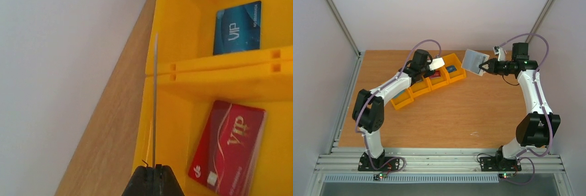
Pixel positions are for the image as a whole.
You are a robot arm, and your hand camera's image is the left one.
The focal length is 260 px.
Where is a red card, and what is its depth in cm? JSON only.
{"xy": [228, 148], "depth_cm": 25.0}
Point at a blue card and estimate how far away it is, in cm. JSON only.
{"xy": [238, 28], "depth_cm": 28.9}
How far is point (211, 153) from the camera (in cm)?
25.9
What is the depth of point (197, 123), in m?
0.288
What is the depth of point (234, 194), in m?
0.234
